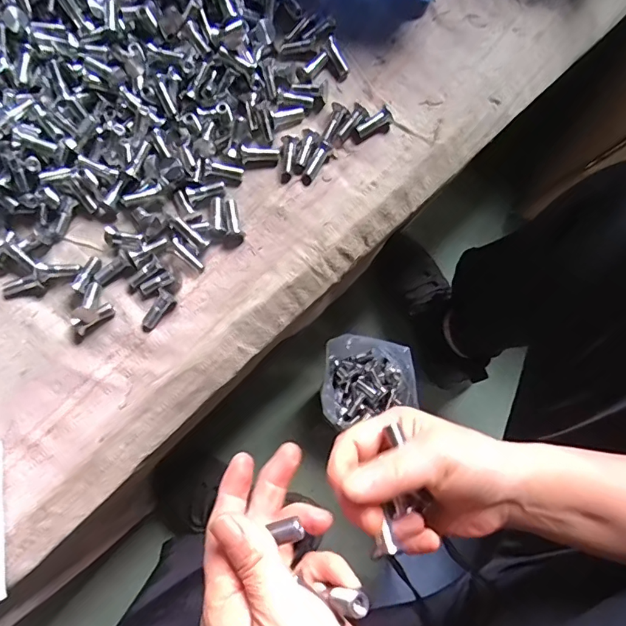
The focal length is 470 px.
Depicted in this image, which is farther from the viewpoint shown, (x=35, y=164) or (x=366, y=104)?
(x=366, y=104)

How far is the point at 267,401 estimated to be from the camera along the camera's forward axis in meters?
0.720

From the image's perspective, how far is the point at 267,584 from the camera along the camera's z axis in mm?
214

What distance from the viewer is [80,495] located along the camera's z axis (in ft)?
1.314

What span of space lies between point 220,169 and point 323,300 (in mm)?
247

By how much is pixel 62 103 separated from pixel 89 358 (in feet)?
0.757

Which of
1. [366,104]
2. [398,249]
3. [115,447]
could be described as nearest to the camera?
[115,447]

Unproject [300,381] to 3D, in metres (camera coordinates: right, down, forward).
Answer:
(-0.019, 0.106, 0.731)

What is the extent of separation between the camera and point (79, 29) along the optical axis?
440mm

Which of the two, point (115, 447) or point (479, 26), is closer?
point (115, 447)

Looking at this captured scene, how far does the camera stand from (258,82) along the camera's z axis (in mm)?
443

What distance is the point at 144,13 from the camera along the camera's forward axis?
0.435 m

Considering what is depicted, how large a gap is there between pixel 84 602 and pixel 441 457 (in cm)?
67.6

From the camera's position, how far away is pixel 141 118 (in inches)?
16.95

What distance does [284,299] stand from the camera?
434 millimetres

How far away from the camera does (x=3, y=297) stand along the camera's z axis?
17.02 inches

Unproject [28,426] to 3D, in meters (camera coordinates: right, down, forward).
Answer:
(-0.245, 0.098, 0.409)

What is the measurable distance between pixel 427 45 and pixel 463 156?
0.116m

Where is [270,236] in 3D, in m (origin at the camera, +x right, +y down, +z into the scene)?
(-0.040, -0.071, 0.439)

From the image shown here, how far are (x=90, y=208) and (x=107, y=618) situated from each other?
54.1 cm

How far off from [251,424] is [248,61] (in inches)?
19.06

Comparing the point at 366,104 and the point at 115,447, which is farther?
the point at 366,104

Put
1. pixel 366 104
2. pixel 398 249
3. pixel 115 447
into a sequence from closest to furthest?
pixel 115 447 < pixel 366 104 < pixel 398 249
